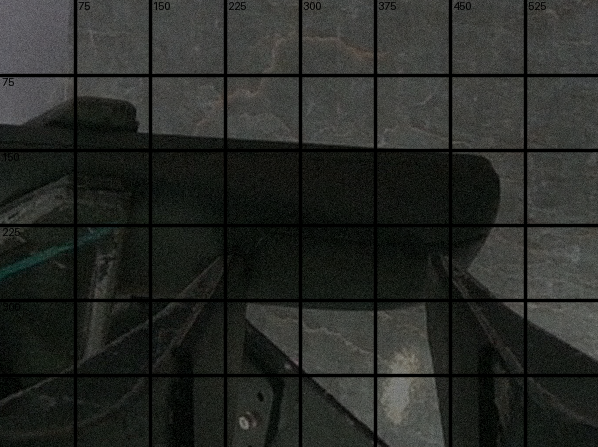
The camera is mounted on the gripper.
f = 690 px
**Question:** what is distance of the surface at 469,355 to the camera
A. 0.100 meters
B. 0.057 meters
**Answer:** A

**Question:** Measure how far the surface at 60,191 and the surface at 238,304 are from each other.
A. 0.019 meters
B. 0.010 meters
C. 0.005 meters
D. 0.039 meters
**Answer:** D

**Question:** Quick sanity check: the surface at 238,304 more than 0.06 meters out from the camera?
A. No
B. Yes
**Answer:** B

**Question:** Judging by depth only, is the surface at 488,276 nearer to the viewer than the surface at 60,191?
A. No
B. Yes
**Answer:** A

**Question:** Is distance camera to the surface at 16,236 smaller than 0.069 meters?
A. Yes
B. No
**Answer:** B

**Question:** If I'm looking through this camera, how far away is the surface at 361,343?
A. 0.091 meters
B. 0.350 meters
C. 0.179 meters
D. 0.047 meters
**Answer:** B

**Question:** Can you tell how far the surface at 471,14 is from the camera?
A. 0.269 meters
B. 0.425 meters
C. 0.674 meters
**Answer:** A

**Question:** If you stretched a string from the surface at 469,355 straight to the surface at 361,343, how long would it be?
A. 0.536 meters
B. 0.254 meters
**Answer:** B

